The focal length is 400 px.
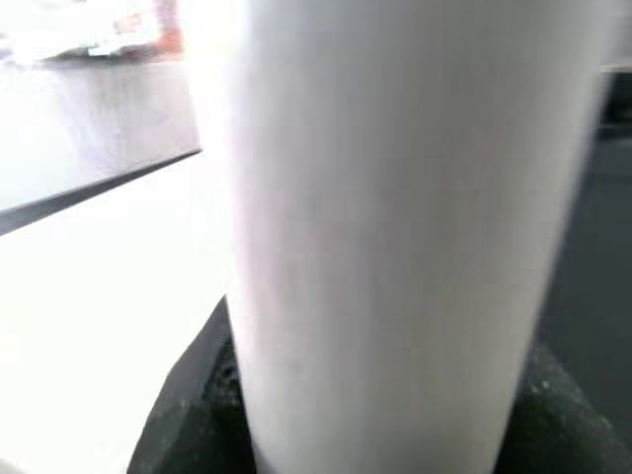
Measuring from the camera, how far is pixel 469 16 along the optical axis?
3.6cm

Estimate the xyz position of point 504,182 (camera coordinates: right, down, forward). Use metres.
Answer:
(0.021, -0.006, 0.044)

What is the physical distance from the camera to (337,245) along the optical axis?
48 millimetres

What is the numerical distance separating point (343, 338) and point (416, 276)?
0.044ft

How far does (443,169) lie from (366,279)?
1.6 centimetres

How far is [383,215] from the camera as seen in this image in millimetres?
45

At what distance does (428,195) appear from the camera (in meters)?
0.044

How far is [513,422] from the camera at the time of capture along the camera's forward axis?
0.201 feet

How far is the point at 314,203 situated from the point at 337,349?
0.82 inches

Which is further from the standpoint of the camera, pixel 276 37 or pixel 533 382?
pixel 533 382

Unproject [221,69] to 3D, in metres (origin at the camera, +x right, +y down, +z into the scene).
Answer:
(-0.011, -0.018, 0.045)

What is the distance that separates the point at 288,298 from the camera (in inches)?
2.09

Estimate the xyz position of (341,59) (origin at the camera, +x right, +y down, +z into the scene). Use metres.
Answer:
(0.003, -0.017, 0.040)

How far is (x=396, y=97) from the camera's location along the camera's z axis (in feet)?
0.131

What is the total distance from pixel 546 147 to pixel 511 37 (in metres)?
0.013

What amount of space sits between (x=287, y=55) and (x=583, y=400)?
0.216 feet

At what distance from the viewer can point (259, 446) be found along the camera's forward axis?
61mm

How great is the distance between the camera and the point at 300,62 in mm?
41
